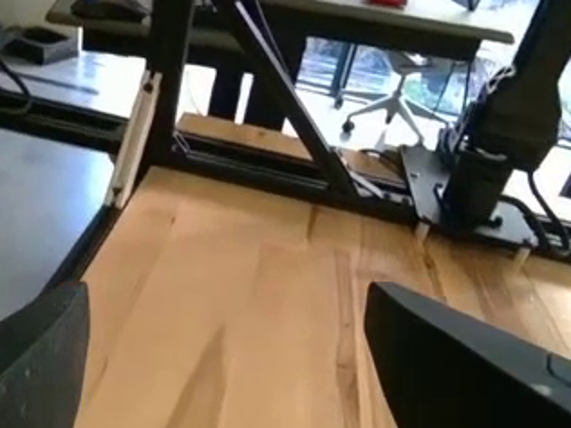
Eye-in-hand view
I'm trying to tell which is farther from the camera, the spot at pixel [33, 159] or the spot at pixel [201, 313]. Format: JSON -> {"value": "spot at pixel [33, 159]"}
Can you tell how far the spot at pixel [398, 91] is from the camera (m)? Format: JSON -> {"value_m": 3.43}
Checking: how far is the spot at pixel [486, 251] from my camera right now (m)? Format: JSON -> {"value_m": 0.68}
